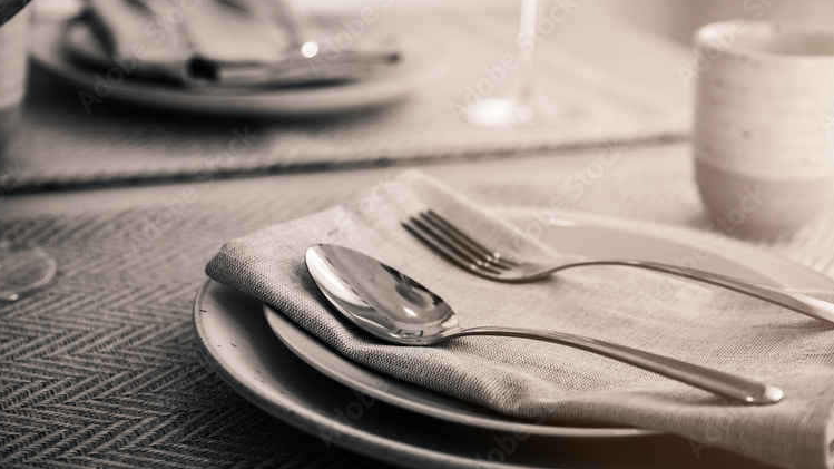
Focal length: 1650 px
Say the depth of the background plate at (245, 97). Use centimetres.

About 88.2cm from the camera.

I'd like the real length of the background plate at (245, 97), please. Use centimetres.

I'd guess 21.5cm.

